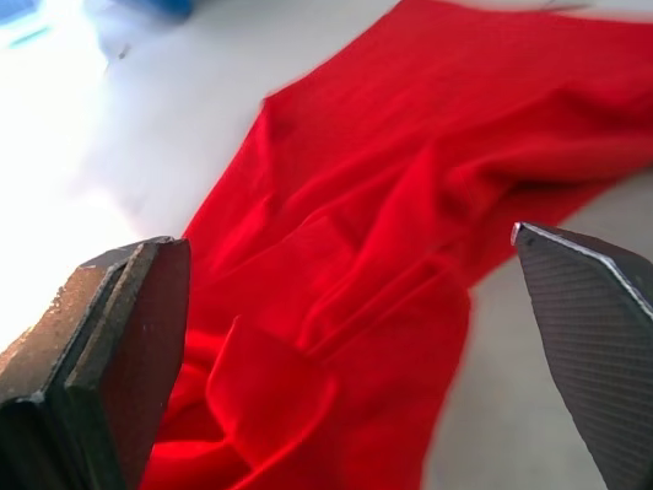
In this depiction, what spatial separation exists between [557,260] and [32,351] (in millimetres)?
83

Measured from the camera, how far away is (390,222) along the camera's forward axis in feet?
0.551

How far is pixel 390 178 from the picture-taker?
0.624ft

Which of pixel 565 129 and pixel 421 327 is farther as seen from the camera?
pixel 565 129

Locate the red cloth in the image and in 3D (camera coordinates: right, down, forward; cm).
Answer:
(351, 301), at (0.8, 1.7, 15.1)

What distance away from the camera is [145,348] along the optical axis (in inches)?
2.72

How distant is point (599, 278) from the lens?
0.074 meters

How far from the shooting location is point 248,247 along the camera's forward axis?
0.184m

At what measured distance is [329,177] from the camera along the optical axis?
200 mm

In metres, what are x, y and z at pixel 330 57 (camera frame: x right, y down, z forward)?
(0.002, -0.107, 0.271)

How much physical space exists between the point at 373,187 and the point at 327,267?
0.041 m

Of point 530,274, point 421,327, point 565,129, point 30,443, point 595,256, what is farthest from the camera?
point 565,129

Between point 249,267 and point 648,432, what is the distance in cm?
12.7

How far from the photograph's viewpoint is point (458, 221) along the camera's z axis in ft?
0.544

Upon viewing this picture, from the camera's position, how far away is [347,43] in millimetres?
278

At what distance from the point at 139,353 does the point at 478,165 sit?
141 millimetres

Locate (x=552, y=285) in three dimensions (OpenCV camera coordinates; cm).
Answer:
(4.1, 0.7, 8.9)

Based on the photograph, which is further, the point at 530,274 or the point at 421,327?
the point at 421,327
